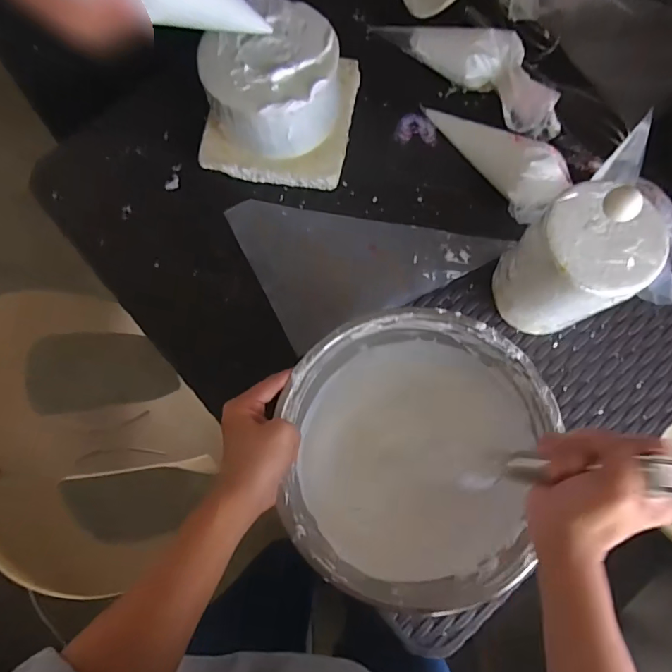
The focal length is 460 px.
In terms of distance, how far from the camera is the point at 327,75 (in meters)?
0.473

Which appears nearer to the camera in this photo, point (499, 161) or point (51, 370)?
point (499, 161)

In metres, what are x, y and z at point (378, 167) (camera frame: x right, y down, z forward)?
(0.052, -0.205, 0.557)

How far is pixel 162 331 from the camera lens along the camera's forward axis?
0.522 meters

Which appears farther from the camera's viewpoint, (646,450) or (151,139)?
(151,139)

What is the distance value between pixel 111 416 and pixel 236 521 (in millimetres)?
443

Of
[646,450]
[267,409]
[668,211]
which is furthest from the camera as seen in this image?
[668,211]

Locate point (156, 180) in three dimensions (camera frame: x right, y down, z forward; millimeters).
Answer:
(-219, -191, 563)

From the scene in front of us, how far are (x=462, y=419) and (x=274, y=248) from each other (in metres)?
0.285

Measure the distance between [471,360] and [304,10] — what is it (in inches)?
15.73

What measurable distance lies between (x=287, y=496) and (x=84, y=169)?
0.470 m

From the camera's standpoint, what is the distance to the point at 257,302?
1.724 ft

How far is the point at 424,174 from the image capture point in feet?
1.819

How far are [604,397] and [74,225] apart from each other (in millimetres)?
642

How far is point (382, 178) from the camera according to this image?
1.822ft

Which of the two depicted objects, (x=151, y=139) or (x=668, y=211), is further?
(x=151, y=139)

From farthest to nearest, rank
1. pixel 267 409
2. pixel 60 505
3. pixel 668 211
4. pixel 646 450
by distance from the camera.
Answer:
pixel 60 505, pixel 668 211, pixel 267 409, pixel 646 450

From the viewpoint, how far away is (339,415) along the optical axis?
0.454 meters

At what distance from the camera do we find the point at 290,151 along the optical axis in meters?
0.519

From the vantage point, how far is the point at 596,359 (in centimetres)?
50.3

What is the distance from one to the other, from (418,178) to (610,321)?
0.275 meters

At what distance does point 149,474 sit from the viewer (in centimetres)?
72.0

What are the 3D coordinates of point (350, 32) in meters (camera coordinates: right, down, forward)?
(0.020, -0.398, 0.601)
